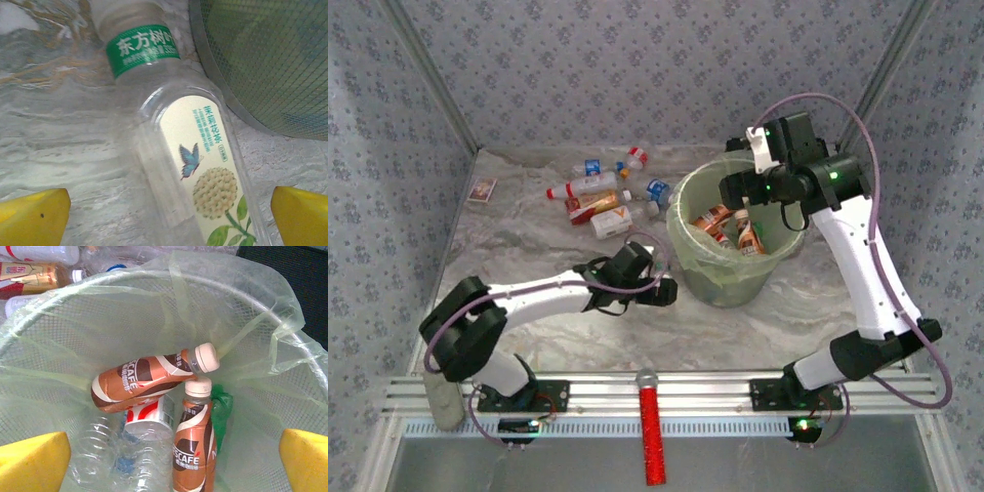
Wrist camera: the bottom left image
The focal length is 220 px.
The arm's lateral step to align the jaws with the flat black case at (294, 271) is 23.4 centimetres right.
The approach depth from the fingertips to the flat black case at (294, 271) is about 37.6 centimetres.
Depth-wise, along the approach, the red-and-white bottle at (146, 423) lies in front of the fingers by 14.7 centimetres.
